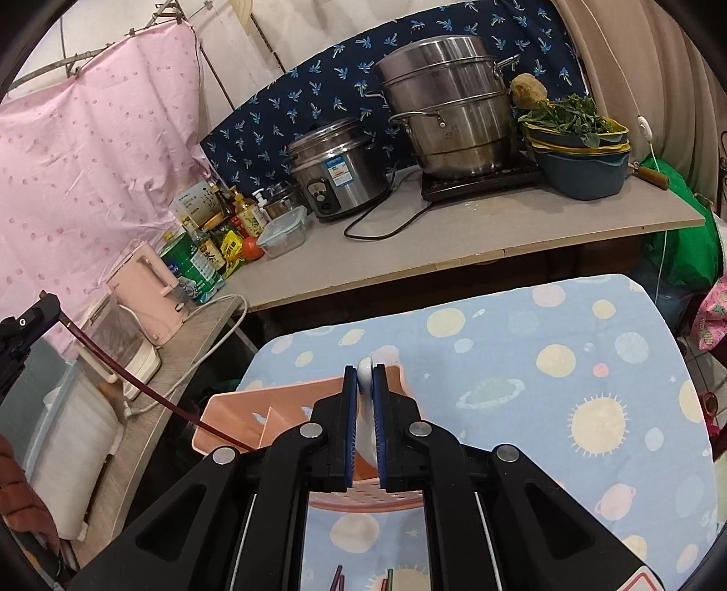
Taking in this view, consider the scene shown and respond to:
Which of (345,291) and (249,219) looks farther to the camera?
(249,219)

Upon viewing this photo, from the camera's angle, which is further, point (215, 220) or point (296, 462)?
point (215, 220)

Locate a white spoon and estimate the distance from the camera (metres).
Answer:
(365, 437), 0.116 metres

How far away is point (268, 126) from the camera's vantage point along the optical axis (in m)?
0.84

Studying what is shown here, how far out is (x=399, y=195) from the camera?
736 millimetres

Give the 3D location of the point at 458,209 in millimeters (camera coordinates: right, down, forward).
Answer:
(194, -200, 542)

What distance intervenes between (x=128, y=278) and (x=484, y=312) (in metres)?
0.77

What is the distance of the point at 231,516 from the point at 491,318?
0.36 meters

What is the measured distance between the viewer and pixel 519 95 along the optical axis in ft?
1.50

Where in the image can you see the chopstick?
(150, 391)

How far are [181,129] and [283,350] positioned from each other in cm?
101.0

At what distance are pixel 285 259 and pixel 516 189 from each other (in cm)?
59.1

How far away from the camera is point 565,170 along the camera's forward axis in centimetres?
37.4

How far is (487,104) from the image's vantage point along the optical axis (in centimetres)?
41.3

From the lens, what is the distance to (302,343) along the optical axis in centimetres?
48.1

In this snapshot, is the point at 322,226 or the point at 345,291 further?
the point at 322,226

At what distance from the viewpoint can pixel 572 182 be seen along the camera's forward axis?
383 mm

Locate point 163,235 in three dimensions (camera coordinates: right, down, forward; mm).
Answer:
(-726, -253, 799)

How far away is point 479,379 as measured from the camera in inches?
11.28

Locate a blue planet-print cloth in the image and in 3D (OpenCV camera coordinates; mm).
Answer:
(523, 378), at (169, 78, 262)

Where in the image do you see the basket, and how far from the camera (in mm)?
(236, 423), 237 mm
